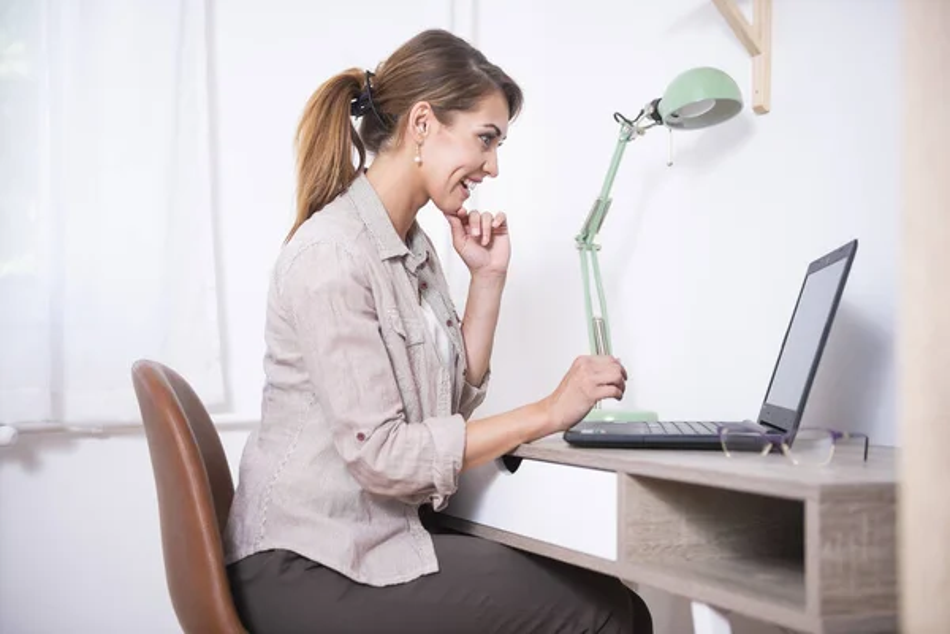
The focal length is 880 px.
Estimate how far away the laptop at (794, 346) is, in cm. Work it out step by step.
Endpoints: (565, 441), (857, 241)
Physical size: about 46.0 cm
Apparent size = sqrt((857 - 565)^2 + (441 - 241)^2) = 354 px
Depth = focal length * physical size / apparent size = 880 * 46.0 / 354 = 114.4 cm
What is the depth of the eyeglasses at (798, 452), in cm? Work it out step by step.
Endpoints: (721, 446), (870, 446)
Physical size: about 16.9 cm
Apparent size = 870 - 721 = 149 px
Depth = focal length * physical size / apparent size = 880 * 16.9 / 149 = 99.8 cm
